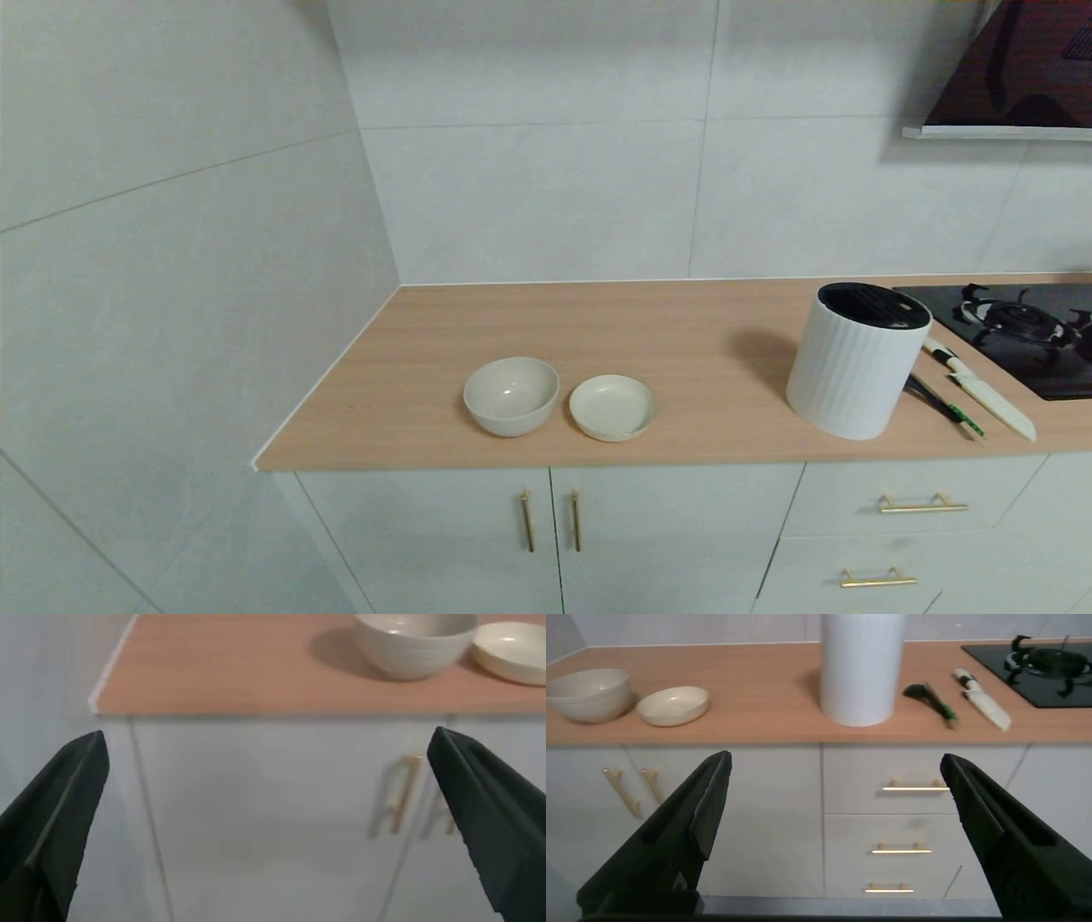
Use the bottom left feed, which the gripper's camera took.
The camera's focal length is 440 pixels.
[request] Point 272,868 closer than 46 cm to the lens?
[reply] Nope.
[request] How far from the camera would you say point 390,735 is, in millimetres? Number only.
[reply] 540
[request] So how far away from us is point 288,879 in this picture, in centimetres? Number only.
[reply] 76.1
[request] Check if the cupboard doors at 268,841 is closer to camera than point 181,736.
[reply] Nope.
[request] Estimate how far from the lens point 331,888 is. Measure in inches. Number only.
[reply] 30.9
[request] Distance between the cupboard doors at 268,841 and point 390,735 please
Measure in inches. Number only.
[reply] 10.2
